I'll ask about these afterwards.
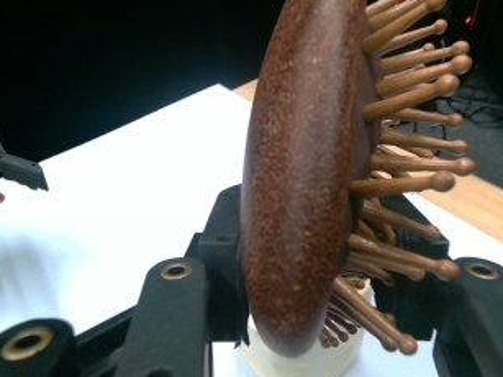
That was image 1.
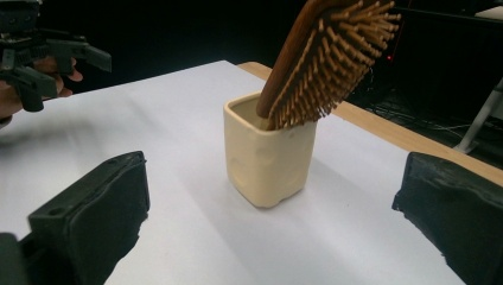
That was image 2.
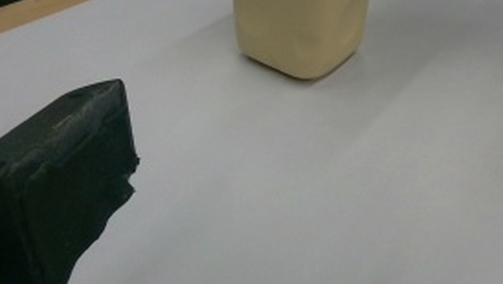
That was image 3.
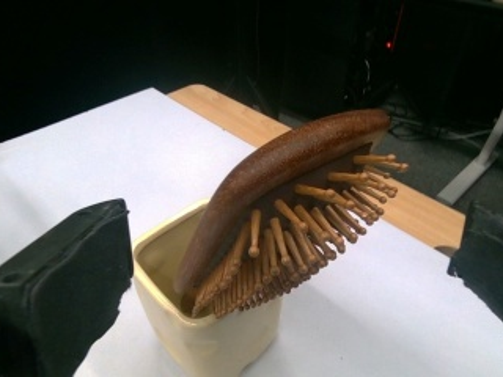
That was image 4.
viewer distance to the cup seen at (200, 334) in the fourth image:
19 centimetres
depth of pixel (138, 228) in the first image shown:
41 centimetres
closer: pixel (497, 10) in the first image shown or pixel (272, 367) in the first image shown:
Pixel (272, 367) in the first image shown
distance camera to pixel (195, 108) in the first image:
59 centimetres
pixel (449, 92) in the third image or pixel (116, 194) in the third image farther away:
Pixel (449, 92) in the third image
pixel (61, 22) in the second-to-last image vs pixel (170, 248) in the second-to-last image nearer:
Pixel (170, 248) in the second-to-last image
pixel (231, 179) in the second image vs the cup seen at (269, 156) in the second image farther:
Pixel (231, 179) in the second image
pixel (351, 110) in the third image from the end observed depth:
52 centimetres
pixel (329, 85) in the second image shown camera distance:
19 centimetres
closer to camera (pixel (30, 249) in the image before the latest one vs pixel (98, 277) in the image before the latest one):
Pixel (30, 249) in the image before the latest one
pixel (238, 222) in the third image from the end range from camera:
29 centimetres
